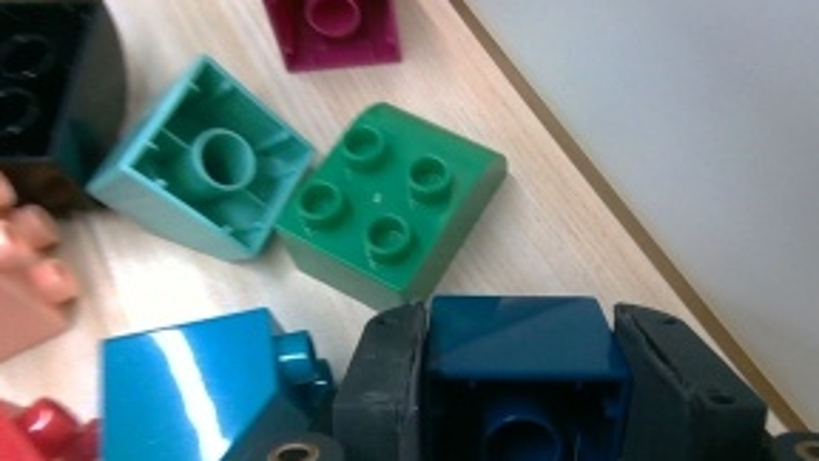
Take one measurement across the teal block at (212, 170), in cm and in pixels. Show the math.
True size ≈ 3.9 cm
Endpoints: (158, 235), (266, 106)
Size in the image = √((266 - 158)² + (235 - 106)²) = 168 px
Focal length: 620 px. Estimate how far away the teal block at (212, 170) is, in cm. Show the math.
Depth = focal length × true size / size in the image = 620 × 3.9 / 168 = 14.4 cm
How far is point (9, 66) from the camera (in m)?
0.143
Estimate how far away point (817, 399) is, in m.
0.121
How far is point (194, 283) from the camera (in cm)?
14.3
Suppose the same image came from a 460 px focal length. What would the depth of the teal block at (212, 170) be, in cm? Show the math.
Depth = focal length × true size / size in the image = 460 × 3.9 / 168 = 10.7 cm
